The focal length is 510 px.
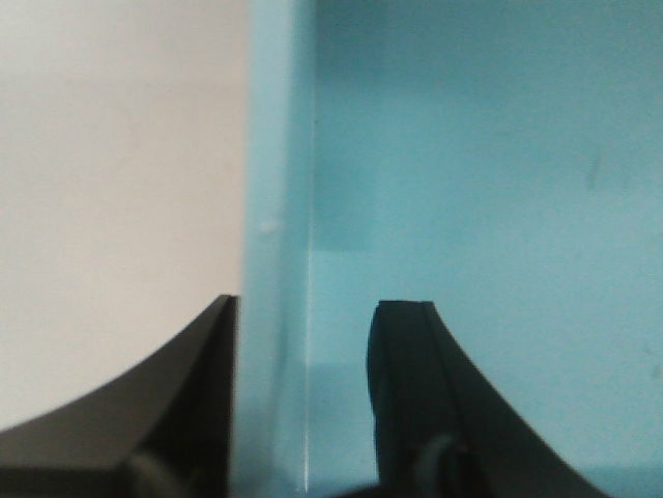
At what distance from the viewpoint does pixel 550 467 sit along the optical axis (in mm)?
65

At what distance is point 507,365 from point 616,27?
13.1 centimetres

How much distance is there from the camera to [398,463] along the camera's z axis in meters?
0.075

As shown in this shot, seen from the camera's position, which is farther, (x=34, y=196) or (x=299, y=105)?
(x=34, y=196)

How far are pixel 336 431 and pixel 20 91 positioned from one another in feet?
0.670

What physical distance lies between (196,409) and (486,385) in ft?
0.153

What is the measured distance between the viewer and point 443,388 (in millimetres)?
83

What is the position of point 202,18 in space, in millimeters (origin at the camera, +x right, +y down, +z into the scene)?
(-58, -102, 254)

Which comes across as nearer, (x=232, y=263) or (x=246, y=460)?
(x=246, y=460)

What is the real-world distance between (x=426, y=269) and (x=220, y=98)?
5.19 inches

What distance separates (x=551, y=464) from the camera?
0.066 meters

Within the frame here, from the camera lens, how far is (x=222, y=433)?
8.2 centimetres

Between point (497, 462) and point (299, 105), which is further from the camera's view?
point (299, 105)

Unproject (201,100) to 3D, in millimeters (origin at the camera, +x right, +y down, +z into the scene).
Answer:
(-57, -61, 248)

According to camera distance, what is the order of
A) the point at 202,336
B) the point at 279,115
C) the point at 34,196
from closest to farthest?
the point at 202,336
the point at 279,115
the point at 34,196

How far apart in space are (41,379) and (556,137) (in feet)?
0.803

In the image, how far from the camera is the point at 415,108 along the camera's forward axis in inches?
7.40

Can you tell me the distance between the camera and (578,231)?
0.192 m

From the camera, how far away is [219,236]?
250 millimetres

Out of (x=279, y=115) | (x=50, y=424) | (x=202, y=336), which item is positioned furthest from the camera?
(x=279, y=115)

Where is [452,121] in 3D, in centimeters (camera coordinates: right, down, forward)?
(4.9, -3.8, 18.8)

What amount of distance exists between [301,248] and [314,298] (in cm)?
2.1

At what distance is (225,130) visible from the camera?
0.819 feet
